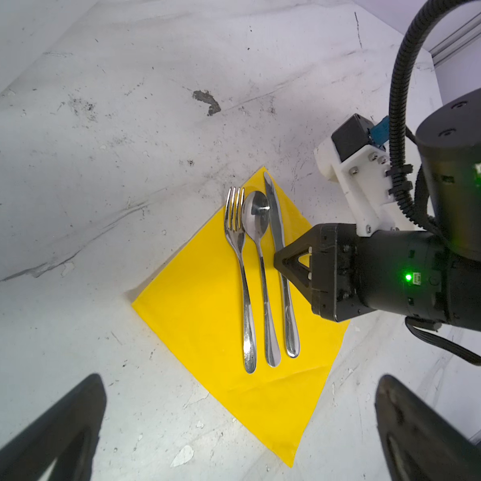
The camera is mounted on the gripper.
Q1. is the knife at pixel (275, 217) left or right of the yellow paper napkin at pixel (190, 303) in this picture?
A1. Right

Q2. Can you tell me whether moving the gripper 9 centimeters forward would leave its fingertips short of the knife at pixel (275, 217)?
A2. Yes

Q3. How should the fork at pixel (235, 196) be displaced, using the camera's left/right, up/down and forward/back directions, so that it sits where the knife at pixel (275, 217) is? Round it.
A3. Right: 4 centimeters, down: 2 centimeters and forward: 2 centimeters

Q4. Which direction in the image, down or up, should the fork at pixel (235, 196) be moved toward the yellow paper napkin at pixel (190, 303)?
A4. Down

